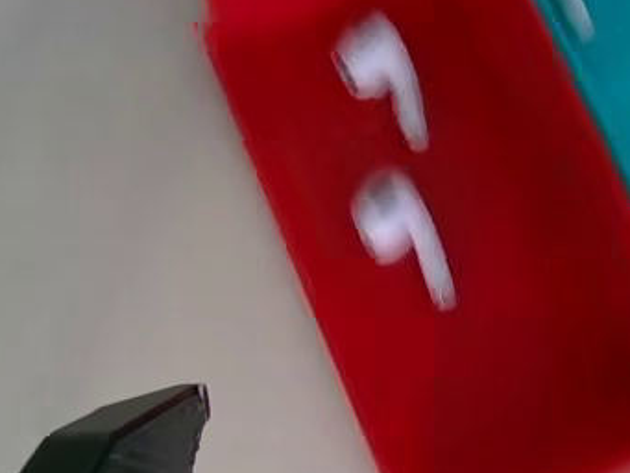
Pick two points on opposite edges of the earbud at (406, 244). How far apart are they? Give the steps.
Physical span ≈ 2.4 cm
Opposite edges: (375, 260), (435, 230)
Span in the image = √((435 − 375)² + (260 − 230)²) = 67 px
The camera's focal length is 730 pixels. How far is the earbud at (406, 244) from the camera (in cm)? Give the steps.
Distance = focal length × physical span ÷ span in the image = 730 × 2.4 ÷ 67 = 26.1 cm
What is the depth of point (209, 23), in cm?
28.3
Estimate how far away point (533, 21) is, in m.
0.277
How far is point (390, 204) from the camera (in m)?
0.263
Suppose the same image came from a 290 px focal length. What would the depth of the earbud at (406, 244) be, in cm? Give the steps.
Distance = focal length × physical span ÷ span in the image = 290 × 2.4 ÷ 67 = 10.4 cm
